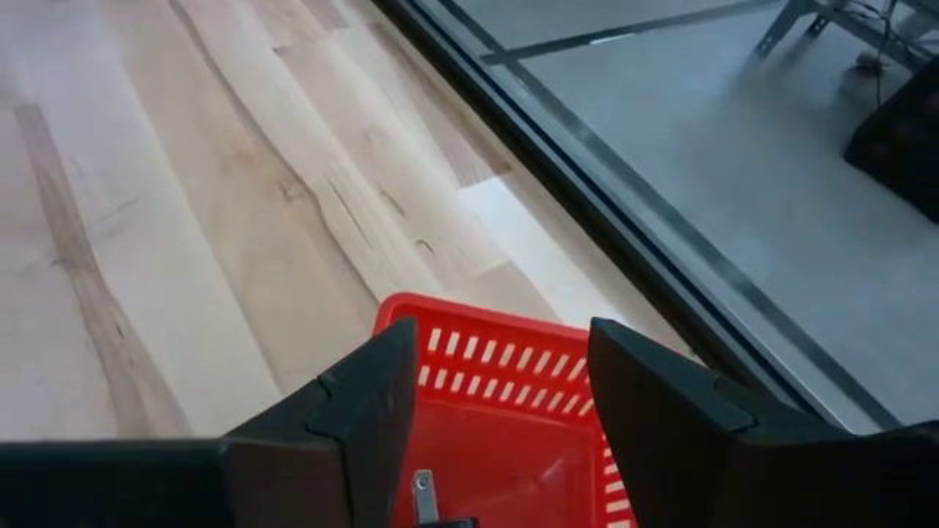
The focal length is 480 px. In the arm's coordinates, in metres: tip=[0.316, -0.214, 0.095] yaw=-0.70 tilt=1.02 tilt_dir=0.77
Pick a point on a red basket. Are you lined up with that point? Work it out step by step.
Red basket: pixel (509, 446)
Going straight down, the gripper lands at: (452, 463)
Gap right in the picture ≈ 0.023 m
Gap up in the picture ≈ 0.008 m
Picture right, in the arm's axes = (cos(yaw), sin(yaw)) = (cos(-0.70), sin(-0.70)) = (0.765, -0.644)
Picture up, in the arm's axes = (-sin(yaw), cos(yaw)) = (0.644, 0.765)
Move = gap right × picture right + gap up × picture up = 0.023 × (0.765, -0.644) + 0.008 × (0.644, 0.765) = (0.023, -0.009) m
New position = tip + move = (0.316, -0.214) + (0.023, -0.009) = (0.339, -0.223) m
Distance to move = √(0.023² + (-0.009)²) = 0.025 m
Lined up (within 0.02 m)? 0.025 ≥ 0.02, so no
